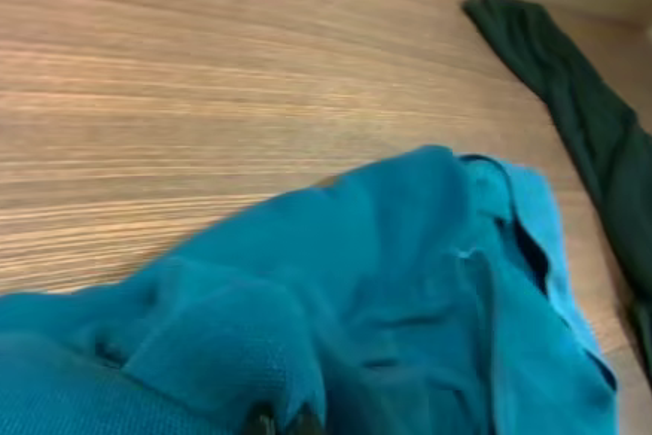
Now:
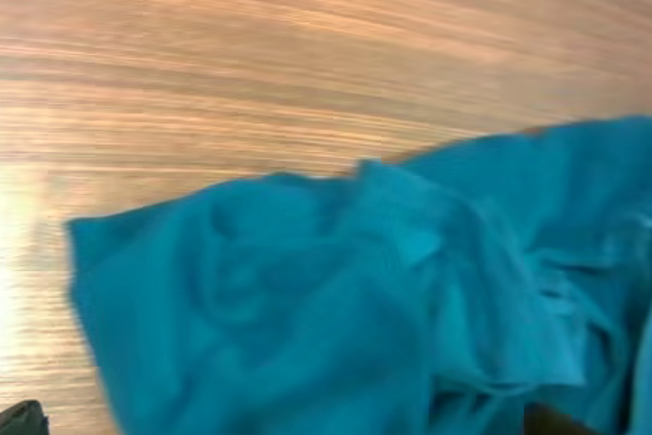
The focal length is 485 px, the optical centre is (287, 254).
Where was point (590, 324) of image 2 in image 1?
[435, 385]
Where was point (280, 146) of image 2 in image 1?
[6, 261]
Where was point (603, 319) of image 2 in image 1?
[448, 375]
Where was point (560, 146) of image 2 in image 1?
[359, 192]
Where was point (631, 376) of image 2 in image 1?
[497, 433]
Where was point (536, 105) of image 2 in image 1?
[328, 153]
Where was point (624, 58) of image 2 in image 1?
[404, 96]
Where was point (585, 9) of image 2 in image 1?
[354, 56]
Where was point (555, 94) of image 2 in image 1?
[346, 140]
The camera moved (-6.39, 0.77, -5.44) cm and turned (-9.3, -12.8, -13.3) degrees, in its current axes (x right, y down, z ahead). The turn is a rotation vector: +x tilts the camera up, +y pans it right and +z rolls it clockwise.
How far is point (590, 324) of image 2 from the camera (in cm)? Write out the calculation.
Same point in image 1: (435, 385)
Lens distortion: small
Without the rotation = (435, 385) rotated by (9.3, 12.8, 13.3) degrees = (527, 356)
Shift in x = 527 - 590 = -63 px
Pixels from centre = 527 - 287 = 240 px
Depth = (focal length * move right - pixels from centre * move ahead) / shift = (485 * (-6.39) - 240 * (-5.44)) / (-63) = (-3099.15 - (-1305.6)) / (-63) = -1793.55 / (-63) = 28.5 cm
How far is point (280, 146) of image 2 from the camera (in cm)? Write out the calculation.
Same point in image 1: (6, 261)
Lens distortion: small
Without the rotation = (6, 261) rotated by (9.3, 12.8, 13.3) degrees = (145, 137)
Shift in x = 145 - 280 = -135 px
Pixels from centre = 145 - 287 = -142 px
Depth = (focal length * move right - pixels from centre * move ahead) / shift = (485 * (-6.39) - (-142) * (-5.44)) / (-135) = (-3099.15 - 772.48) / (-135) = -3871.63 / (-135) = 28.7 cm
